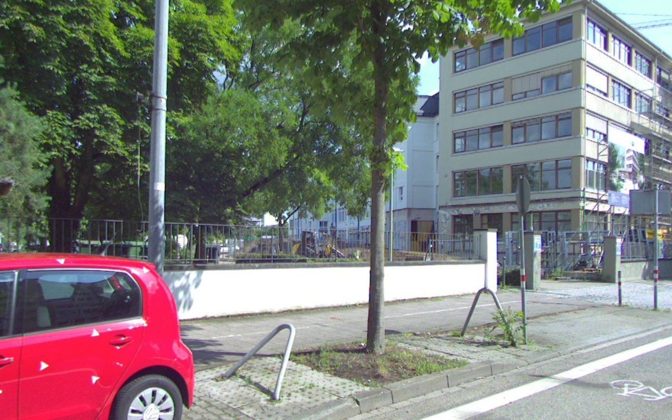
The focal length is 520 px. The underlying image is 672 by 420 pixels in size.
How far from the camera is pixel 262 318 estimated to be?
9893mm

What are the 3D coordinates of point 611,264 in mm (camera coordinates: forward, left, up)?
(24267, -11748, -2318)

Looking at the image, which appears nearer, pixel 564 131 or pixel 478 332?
pixel 478 332

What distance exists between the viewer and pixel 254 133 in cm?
1706

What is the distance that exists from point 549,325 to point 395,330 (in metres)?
3.53

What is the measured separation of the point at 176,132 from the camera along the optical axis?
57.4ft

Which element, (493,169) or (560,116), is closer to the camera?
(560,116)

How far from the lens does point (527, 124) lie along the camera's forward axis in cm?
4901

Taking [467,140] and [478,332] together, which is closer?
[478,332]

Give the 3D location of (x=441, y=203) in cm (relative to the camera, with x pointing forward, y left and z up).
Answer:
(5438, -1033, 50)

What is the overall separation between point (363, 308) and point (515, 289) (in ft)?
25.5

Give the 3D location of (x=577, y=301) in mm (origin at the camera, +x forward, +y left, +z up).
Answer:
(15067, -6452, -2410)

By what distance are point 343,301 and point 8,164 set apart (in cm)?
846

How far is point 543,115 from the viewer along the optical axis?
4808 centimetres

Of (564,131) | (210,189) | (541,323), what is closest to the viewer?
(541,323)

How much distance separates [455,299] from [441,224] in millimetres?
40745

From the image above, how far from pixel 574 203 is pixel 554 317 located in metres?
36.6

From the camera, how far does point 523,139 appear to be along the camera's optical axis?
5199 centimetres

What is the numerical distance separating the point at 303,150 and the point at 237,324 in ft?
40.1

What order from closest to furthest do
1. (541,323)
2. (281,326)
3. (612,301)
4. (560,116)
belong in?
(281,326)
(541,323)
(612,301)
(560,116)

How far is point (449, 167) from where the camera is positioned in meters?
53.9

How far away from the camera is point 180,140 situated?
686 inches

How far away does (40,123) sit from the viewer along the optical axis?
14.3 metres
